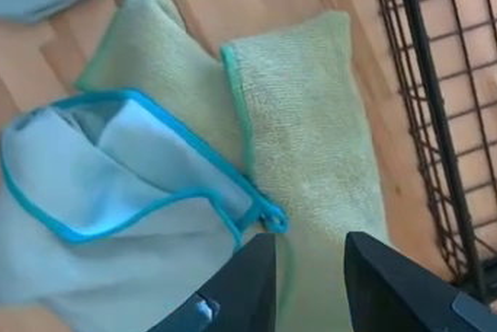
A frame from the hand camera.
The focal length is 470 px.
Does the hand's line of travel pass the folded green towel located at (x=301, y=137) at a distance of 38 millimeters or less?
yep
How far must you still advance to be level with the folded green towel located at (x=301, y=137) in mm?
167 millimeters
